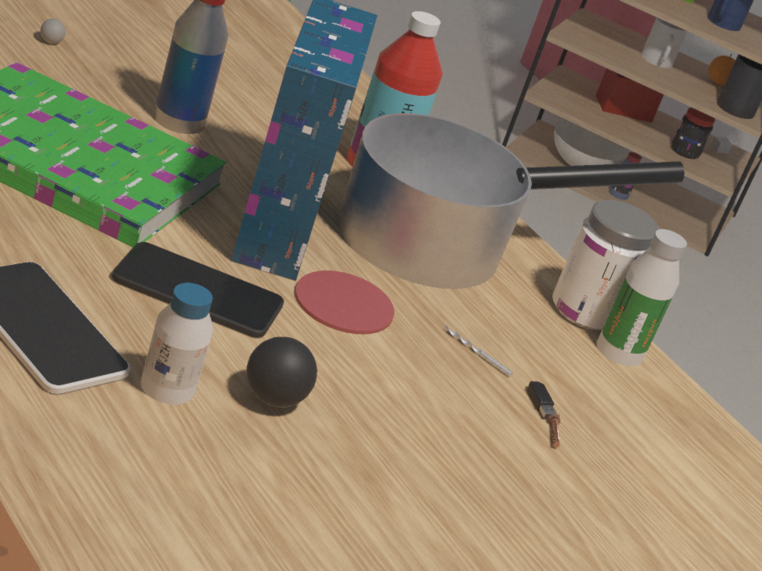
Operator: I'd like to know the distance between the phone at (227,289) and the plug at (540,398). In cm, please. No need to be exact.
Robot: The estimated distance from the plug at (540,398) to the phone at (227,289) is 29 cm.
Operator: Does the camera see the ball at (281,372) from a shorter distance than the surface at (175,213)? (Y/N)
Robot: Y
Operator: How far does the plug at (540,398) lie from the point of view of this shot, in cm? No need to be exact.
Robot: From the lens, the plug at (540,398) is about 136 cm away.
Operator: When you look at this picture and think about how far things are from the camera, which would you say is nearer, the surface at (598,224) or the surface at (198,343)?
Robot: Of the two, the surface at (598,224) and the surface at (198,343), the one nearest the camera is the surface at (198,343).
Operator: Which is nearer in depth, the surface at (167,389) or the surface at (466,157)?
Robot: Of the surface at (167,389) and the surface at (466,157), nearest the camera position is the surface at (167,389).
Operator: I need to know: is the phone at (227,289) over 300 cm from the camera? (Y/N)
Robot: N
Operator: Quick one: depth of the surface at (191,408), in cm? No need to be exact.
Robot: Looking through the camera, the surface at (191,408) is about 123 cm away.
Operator: Could you estimate how far the surface at (90,339) is from the camera, in cm? No need to be exact.
Robot: Seen from the camera, the surface at (90,339) lies at a depth of 125 cm.
